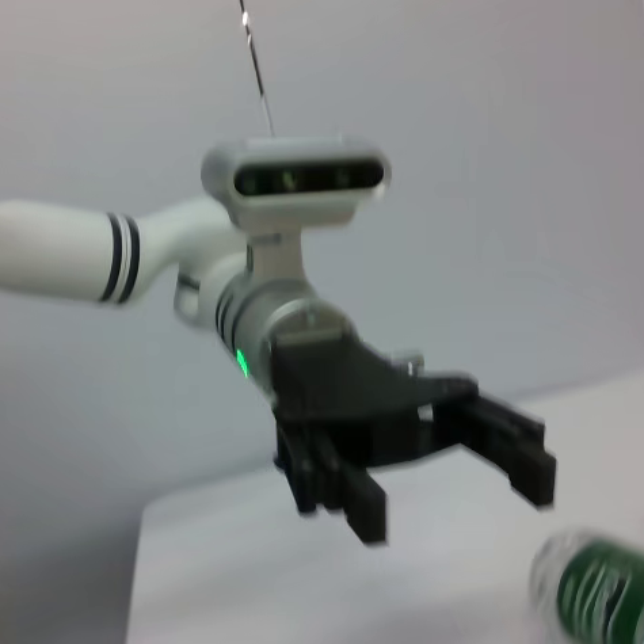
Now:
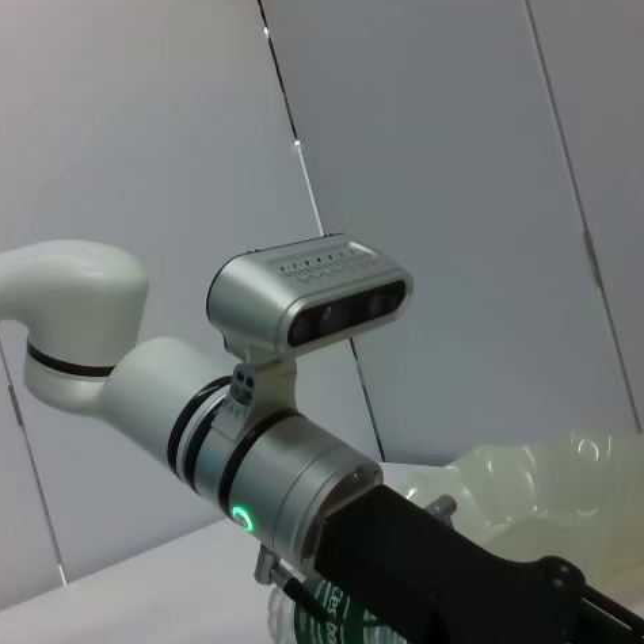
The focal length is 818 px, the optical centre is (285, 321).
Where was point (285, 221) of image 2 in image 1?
[611, 76]
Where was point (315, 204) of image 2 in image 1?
out of view
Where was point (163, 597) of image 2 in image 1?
[427, 490]
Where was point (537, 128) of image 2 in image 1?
out of view
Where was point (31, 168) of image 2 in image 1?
[327, 22]
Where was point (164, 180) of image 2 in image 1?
[470, 30]
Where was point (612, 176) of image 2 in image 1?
out of view
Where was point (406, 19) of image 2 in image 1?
out of view
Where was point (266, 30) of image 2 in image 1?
out of view
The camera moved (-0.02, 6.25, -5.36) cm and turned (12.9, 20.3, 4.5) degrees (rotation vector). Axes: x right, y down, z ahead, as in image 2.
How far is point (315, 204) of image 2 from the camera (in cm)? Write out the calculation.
Match in image 1: out of view, so can't triangulate
Depth by eye ≈ 101.0 cm
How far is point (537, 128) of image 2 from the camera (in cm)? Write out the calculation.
Match in image 1: out of view, so can't triangulate
Depth by eye ≈ 67.6 cm
